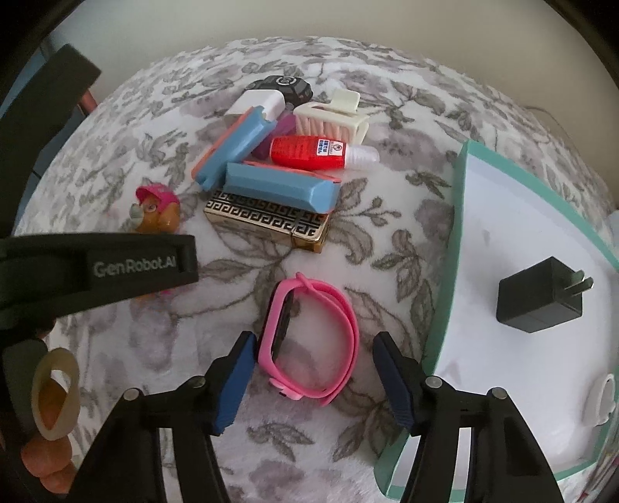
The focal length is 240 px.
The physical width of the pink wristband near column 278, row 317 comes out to 48 mm.
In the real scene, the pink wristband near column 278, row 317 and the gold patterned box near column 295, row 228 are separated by 50 mm, point to point.
